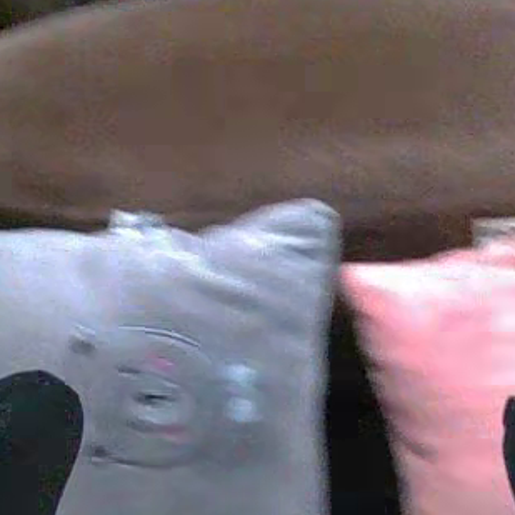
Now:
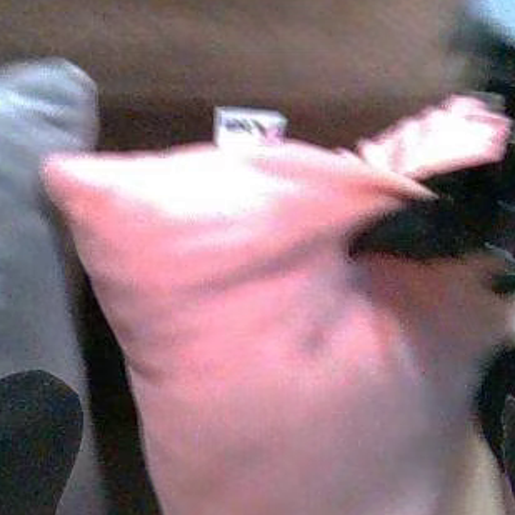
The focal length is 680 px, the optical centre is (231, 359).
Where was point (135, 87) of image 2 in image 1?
[364, 209]
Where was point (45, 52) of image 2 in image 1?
[283, 189]
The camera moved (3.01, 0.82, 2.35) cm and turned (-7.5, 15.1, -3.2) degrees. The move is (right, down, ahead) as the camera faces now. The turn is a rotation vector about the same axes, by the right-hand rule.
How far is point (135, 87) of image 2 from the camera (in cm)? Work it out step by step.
Same point in image 1: (364, 209)
Lens distortion: small
Corrected for the turn = (364, 209) rotated by (7.5, -15.1, 3.2) degrees = (195, 118)
Disparity in x = 195 − 135 = 60 px
Pixels from centre = 195 − 231 = -36 px
Depth = (focal length × move right − pixels from centre × move ahead) / disparity = (680 × 3.01 − (-36) × 2.35) / 60 = (2046.8 − (-84.6)) / 60 = 2131.4 / 60 = 35.5 cm
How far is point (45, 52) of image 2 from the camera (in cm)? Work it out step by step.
Same point in image 1: (283, 189)
Lens distortion: small
Corrected for the turn = (283, 189) rotated by (7.5, -15.1, 3.2) degrees = (113, 85)
Disparity in x = 113 − 45 = 68 px
Pixels from centre = 113 − 231 = -118 px
Depth = (focal length × move right − pixels from centre × move ahead) / disparity = (680 × 3.01 − (-118) × 2.35) / 68 = (2046.8 − (-277.3)) / 68 = 2324.1 / 68 = 34.2 cm
